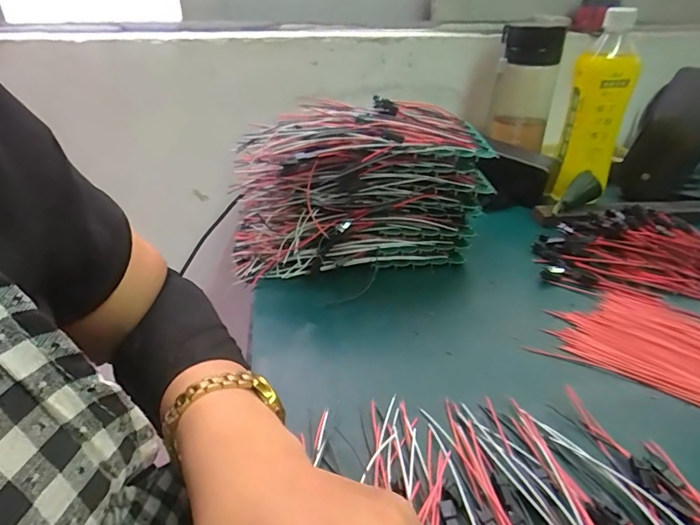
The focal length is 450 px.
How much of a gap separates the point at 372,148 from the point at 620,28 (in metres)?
0.309

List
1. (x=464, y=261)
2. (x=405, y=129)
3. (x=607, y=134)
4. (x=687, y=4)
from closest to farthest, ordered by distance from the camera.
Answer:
(x=405, y=129)
(x=464, y=261)
(x=607, y=134)
(x=687, y=4)

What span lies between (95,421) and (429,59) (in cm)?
61.1

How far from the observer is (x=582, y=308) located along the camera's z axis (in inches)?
14.93

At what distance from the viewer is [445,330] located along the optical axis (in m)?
0.359

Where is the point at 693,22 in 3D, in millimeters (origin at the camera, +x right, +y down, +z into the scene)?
(471, -329, 615)

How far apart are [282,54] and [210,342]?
0.470 metres

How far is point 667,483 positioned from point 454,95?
1.770ft

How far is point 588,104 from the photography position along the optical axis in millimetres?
515

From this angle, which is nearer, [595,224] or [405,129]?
[405,129]

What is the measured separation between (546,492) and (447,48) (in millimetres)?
544

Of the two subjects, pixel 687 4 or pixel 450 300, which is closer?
pixel 450 300

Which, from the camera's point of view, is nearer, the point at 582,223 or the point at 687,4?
the point at 582,223

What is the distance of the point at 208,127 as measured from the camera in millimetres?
644

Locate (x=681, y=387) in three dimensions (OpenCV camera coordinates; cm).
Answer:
(22.5, 8.5, 30.4)

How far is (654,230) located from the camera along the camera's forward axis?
0.440 meters

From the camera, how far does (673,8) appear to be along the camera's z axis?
0.596 m

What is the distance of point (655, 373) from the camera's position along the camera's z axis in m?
0.315

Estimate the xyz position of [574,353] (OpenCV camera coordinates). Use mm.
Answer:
(169, 68, 337)

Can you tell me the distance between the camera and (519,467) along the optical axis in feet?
0.804

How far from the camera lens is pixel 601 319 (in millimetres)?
364

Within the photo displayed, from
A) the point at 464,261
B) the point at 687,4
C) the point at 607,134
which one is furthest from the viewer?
the point at 687,4

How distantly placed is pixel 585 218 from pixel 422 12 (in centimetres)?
39.7
